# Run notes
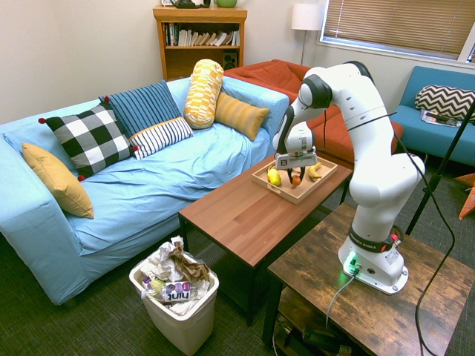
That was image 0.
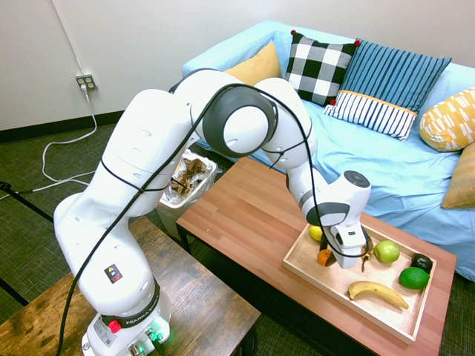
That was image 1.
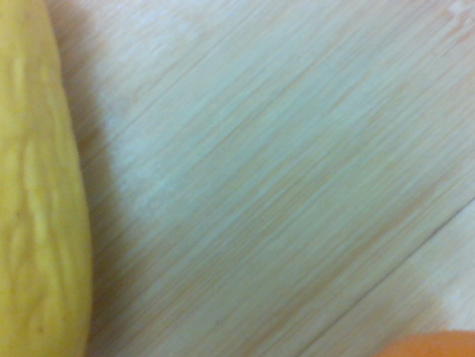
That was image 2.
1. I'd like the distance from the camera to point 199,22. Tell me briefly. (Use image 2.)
Approximately 18.5 cm.
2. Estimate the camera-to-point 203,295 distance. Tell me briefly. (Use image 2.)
It's roughly 18.6 cm from the lens.
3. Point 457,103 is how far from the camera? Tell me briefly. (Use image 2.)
Close to 18.7 cm.
